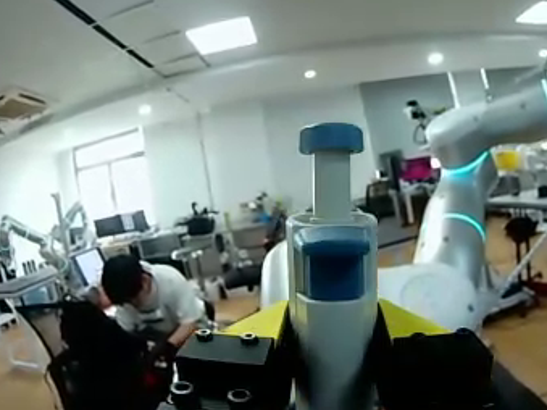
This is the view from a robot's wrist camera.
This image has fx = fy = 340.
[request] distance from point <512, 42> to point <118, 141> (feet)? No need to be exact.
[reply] approx. 21 ft
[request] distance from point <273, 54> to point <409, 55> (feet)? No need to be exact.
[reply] approx. 6 ft
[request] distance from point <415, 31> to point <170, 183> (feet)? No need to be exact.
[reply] approx. 14 ft
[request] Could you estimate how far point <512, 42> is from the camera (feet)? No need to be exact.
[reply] approx. 12 ft
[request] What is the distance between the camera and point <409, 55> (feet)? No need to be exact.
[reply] approx. 13 ft
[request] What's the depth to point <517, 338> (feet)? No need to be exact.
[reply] approx. 5 ft
